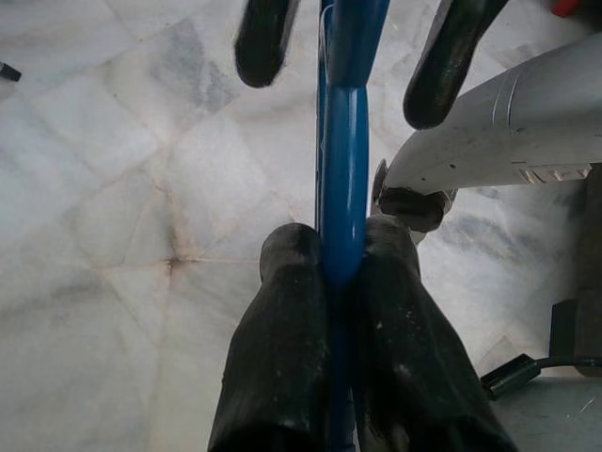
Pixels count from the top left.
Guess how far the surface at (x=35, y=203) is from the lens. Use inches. 29.7in
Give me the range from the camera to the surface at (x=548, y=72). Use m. 0.266m
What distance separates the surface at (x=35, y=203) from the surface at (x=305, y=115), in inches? 23.7in
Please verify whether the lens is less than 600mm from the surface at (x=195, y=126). no
